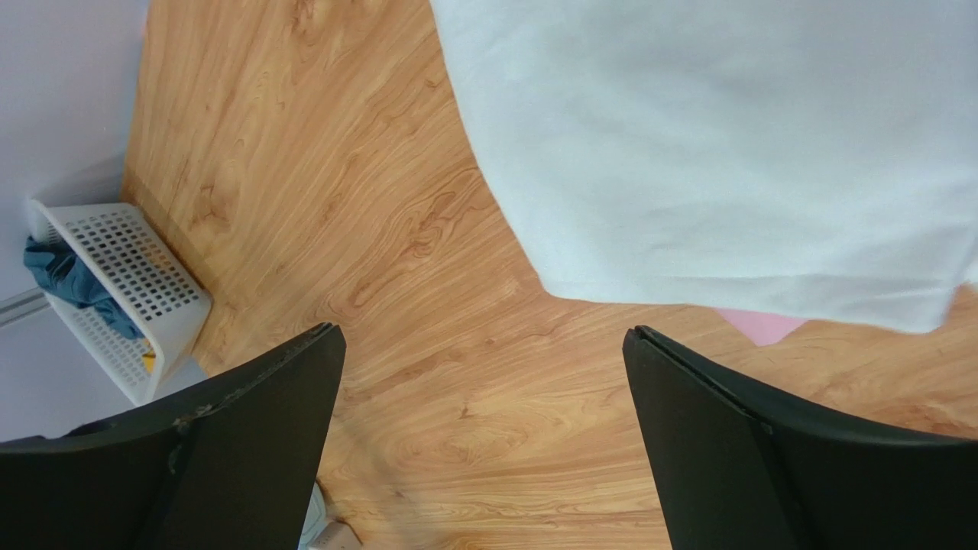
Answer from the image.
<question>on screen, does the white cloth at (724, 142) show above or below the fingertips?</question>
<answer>In the image, the white cloth at (724, 142) is above the fingertips.</answer>
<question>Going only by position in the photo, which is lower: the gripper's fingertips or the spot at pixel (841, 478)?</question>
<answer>The spot at pixel (841, 478) is lower in the photo.</answer>
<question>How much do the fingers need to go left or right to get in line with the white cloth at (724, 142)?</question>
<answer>Best guess: 10 cm to the right.</answer>
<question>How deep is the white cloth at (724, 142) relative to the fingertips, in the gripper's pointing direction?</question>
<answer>Still 9 cm.</answer>
